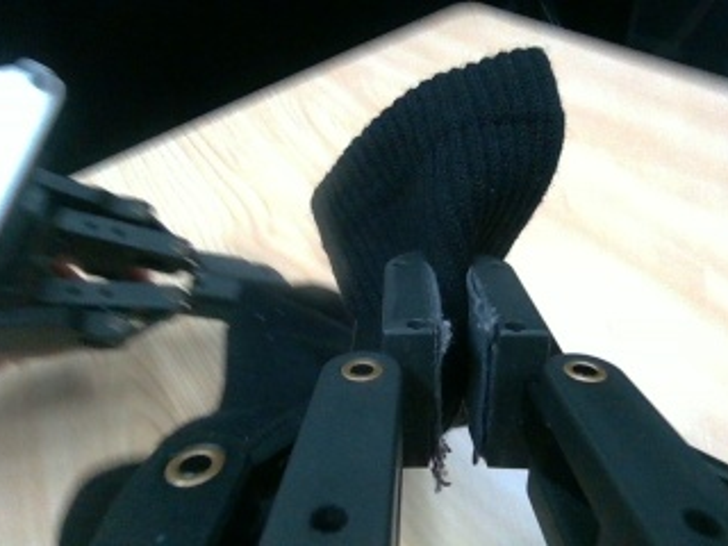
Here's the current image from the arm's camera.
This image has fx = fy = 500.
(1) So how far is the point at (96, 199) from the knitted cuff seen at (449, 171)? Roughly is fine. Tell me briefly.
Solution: Straight line: 17 cm.
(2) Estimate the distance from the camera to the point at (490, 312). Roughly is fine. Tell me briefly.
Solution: Somewhere near 8 cm.
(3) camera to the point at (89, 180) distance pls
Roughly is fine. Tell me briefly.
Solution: 44 cm or so.
